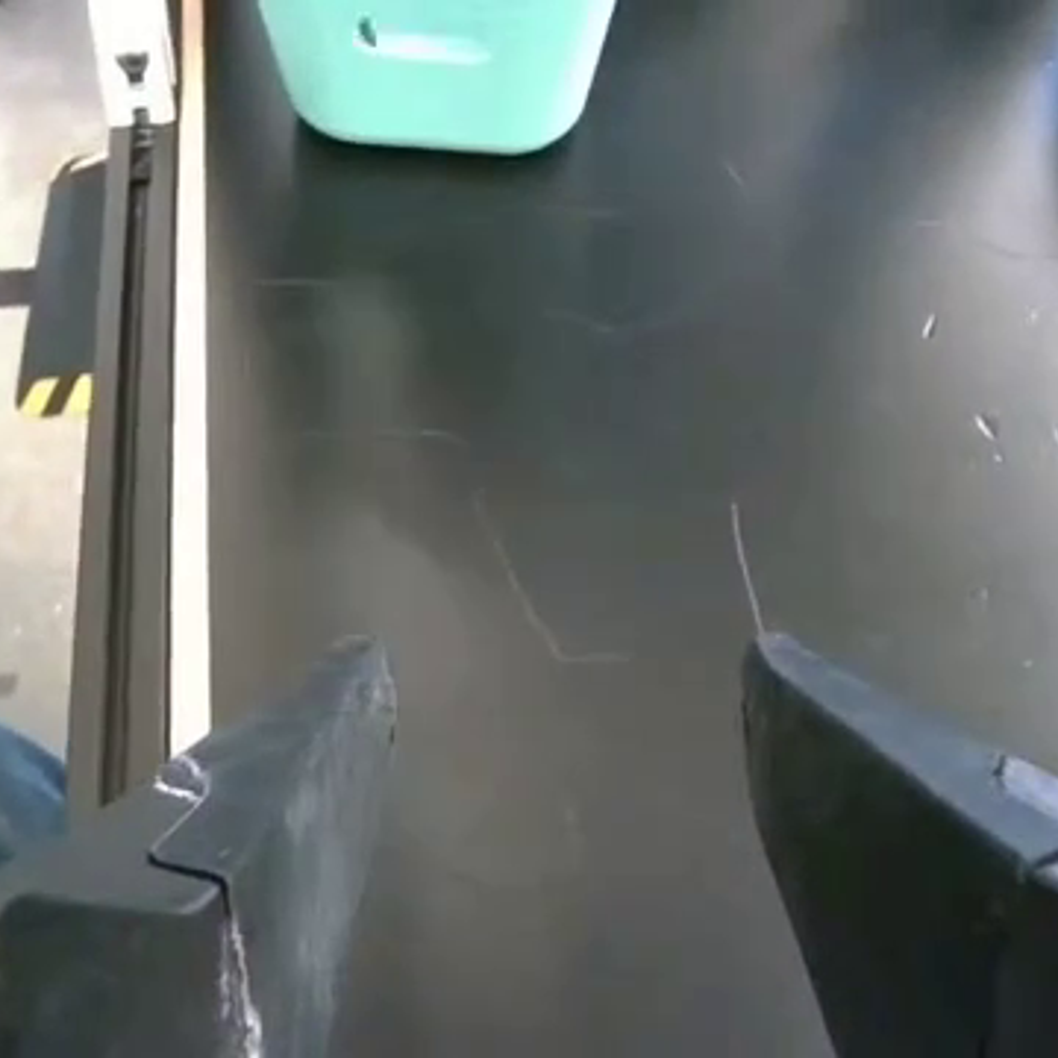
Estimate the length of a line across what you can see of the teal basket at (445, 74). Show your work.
Physical span ~ 8.5 cm
Edges: (283, 76), (592, 76)
Span in the image = 592 - 283 = 309 px
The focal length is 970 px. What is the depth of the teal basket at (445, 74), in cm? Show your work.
Depth = focal length * physical span / span in the image = 970 * 8.5 / 309 = 26.7 cm
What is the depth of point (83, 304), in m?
0.262
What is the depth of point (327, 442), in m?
0.228
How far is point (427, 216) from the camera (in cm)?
26.8
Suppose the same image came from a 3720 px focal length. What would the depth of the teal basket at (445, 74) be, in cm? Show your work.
Depth = focal length * physical span / span in the image = 3720 * 8.5 / 309 = 102.3 cm
